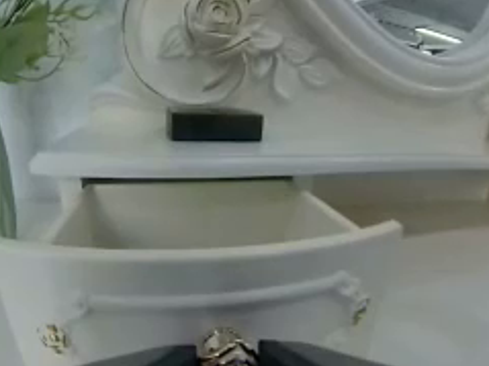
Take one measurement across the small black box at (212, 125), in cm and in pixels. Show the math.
Real span ~ 6.5 cm
Edge pixels: (166, 125), (262, 125)
Span in pixels = 262 - 166 = 96 px
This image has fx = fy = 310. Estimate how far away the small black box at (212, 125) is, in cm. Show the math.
Distance = focal length * real span / span in pixels = 310 * 6.5 / 96 = 21.0 cm
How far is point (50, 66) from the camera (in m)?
0.215
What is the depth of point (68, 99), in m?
0.286
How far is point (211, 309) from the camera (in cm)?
10.5
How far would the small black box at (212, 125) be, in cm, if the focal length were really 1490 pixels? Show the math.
Distance = focal length * real span / span in pixels = 1490 * 6.5 / 96 = 100.9 cm
